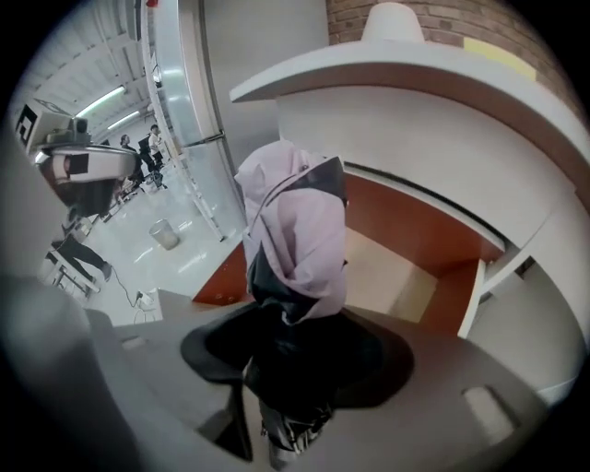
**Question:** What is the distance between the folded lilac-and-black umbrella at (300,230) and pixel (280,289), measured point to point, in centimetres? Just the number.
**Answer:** 3.4

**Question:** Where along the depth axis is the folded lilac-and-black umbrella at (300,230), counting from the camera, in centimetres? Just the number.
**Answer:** 7.8

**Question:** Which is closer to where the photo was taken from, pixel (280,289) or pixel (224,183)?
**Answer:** pixel (280,289)

